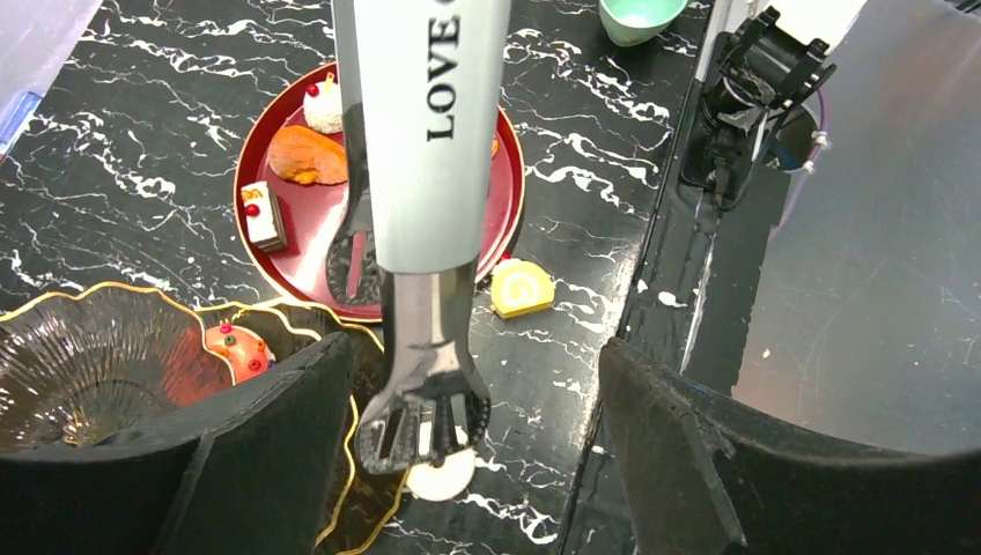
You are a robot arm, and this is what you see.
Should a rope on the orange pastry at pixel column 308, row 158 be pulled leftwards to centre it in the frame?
No.
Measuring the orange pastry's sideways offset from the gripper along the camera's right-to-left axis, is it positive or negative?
Positive.
